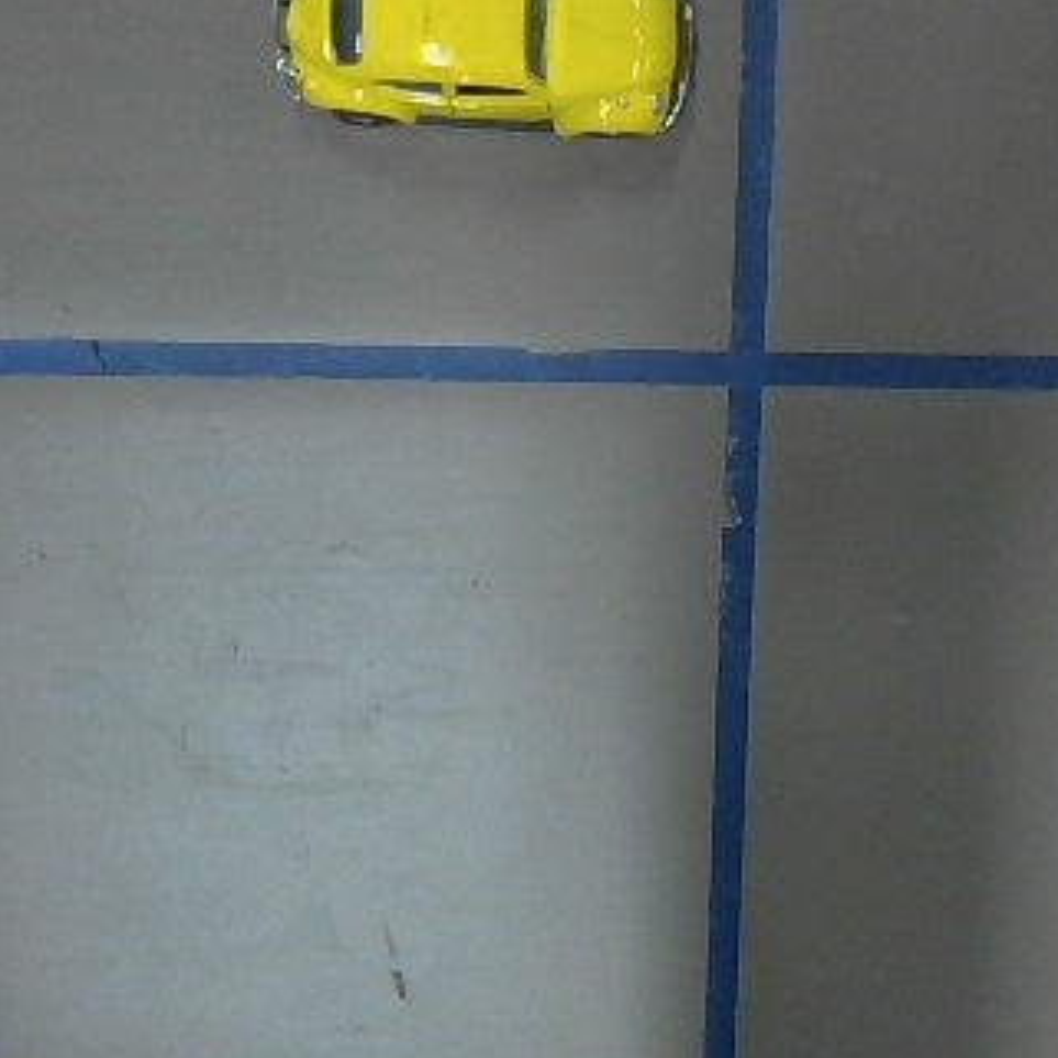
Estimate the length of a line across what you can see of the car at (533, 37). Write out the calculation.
Real span ≈ 11.2 cm
Opposite edges: (280, 23), (691, 47)
Span in pixels = √((691 - 280)² + (47 - 23)²) = 412 px
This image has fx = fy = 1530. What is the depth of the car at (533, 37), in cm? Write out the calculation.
Depth = focal length × real span / span in pixels = 1530 × 11.2 / 412 = 41.6 cm
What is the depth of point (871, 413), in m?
0.452
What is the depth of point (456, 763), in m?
0.475
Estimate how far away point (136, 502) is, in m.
0.459
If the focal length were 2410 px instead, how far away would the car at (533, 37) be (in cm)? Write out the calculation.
Depth = focal length × real span / span in pixels = 2410 × 11.2 / 412 = 65.5 cm
